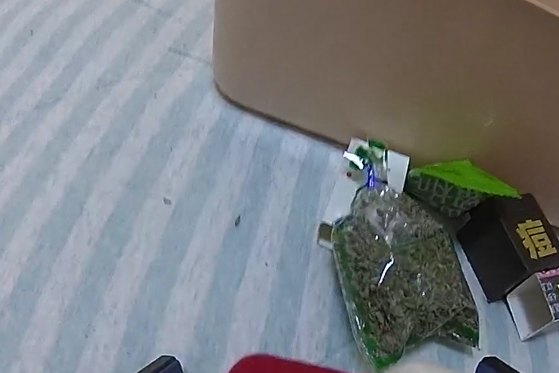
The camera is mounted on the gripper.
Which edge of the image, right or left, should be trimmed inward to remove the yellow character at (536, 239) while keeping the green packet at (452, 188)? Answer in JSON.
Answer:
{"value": "right"}
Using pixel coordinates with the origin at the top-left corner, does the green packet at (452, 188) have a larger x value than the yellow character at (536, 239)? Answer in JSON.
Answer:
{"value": "no"}
